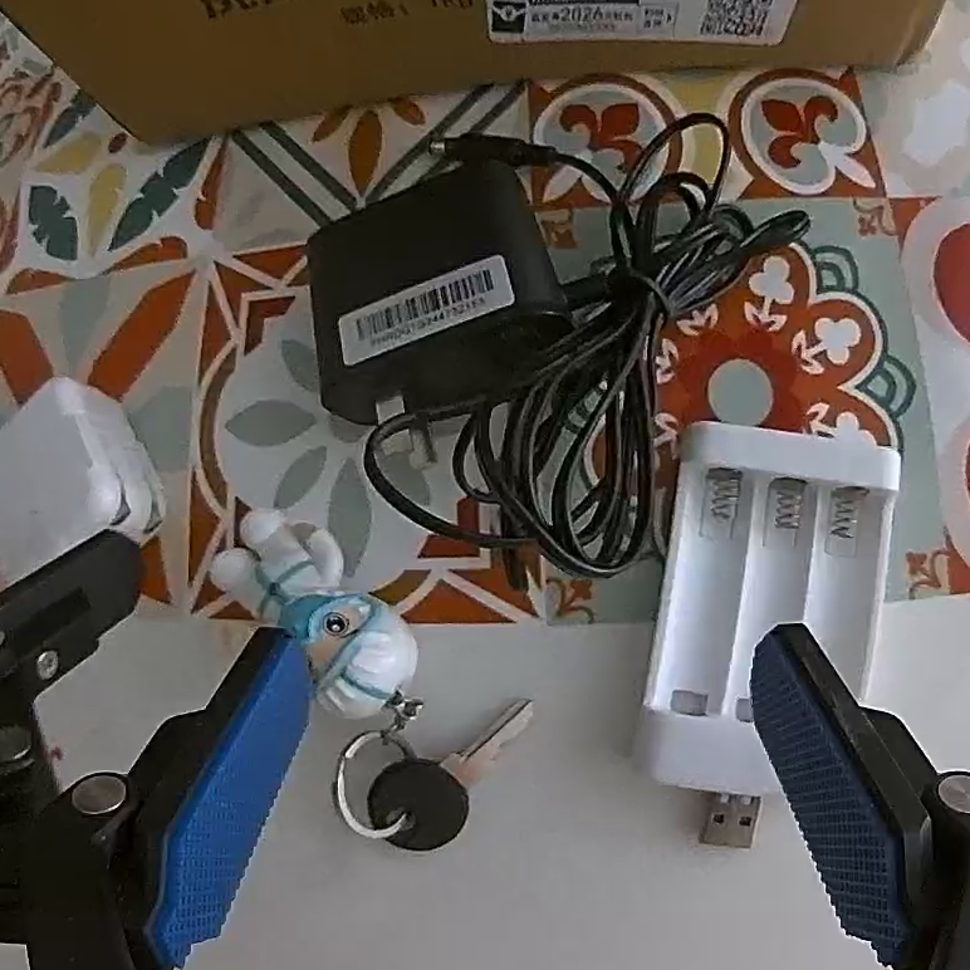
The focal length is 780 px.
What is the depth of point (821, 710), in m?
0.09
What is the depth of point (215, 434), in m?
0.19
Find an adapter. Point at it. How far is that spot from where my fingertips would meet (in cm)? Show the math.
Where the fingertips would meet: at (536, 653), depth ≈ 12.9 cm
Adapter: at (437, 292), depth ≈ 15.4 cm
Forward = object depth - fingertip depth = 15.4 - 12.9 = 2.5 cm
Right of the fingertips ≈ -2.0 cm
Down from the fingertips ≈ -6.6 cm
Distance = sqrt(forward^2 + right^2 + down^2) = sqrt(2.5^2 + (-2.0)^2 + (-6.6)^2) = 7.3 cm
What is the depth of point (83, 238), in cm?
21.2
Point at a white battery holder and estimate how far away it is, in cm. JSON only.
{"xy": [779, 518], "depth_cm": 15.8}
